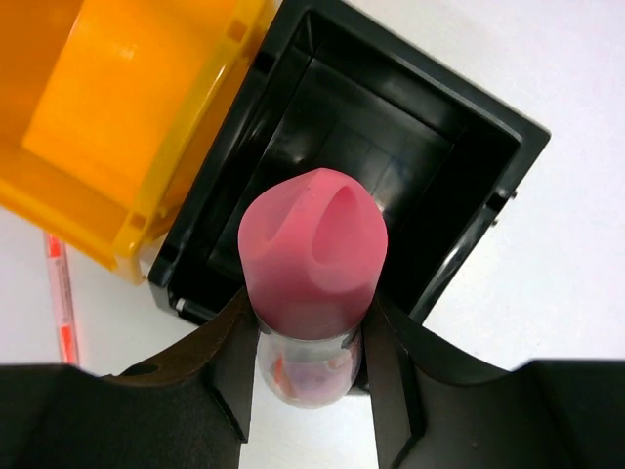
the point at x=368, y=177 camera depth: 22.9 cm
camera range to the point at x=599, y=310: 25.4 cm
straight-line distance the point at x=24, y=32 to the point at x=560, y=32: 28.4 cm
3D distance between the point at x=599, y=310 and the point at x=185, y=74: 30.1 cm
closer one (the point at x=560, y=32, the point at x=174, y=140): The point at x=174, y=140
